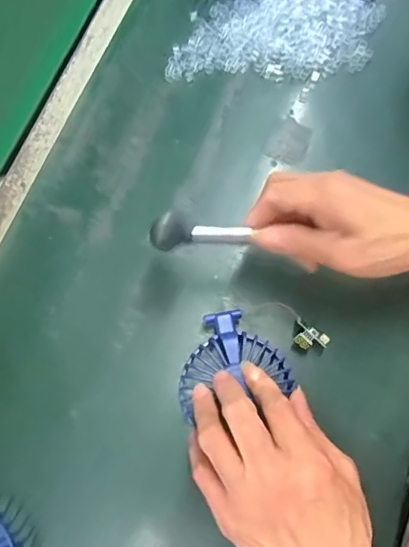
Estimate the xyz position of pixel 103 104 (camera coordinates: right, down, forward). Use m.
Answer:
(-0.095, -0.156, 0.445)

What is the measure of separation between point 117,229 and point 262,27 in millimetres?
253

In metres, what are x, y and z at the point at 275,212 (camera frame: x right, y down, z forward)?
(0.049, -0.042, 0.329)

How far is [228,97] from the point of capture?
1.476 feet

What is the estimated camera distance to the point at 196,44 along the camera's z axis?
0.473 m

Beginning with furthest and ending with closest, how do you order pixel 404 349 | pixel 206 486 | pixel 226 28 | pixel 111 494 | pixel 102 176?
1. pixel 226 28
2. pixel 102 176
3. pixel 404 349
4. pixel 111 494
5. pixel 206 486

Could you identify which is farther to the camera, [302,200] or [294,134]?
[294,134]

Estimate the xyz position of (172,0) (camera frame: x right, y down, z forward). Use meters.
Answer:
(-0.033, -0.279, 0.498)

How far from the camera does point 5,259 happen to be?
1.300 ft

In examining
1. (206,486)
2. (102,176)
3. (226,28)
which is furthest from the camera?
(226,28)

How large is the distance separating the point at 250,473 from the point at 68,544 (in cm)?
15.5

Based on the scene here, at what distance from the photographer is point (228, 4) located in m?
0.487

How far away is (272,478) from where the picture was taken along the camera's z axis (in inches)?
10.25

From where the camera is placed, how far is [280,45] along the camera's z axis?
470 millimetres

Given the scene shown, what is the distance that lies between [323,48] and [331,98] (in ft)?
0.164

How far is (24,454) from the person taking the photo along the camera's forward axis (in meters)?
0.336

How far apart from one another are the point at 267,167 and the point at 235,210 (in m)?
0.054

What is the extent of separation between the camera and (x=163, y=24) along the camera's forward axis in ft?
1.585

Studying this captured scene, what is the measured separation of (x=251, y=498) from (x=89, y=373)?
16.4 centimetres

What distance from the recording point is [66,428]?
34.7cm

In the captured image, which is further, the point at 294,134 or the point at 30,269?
the point at 294,134

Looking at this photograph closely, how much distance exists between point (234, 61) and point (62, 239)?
24.2 cm

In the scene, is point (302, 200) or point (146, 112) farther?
point (146, 112)
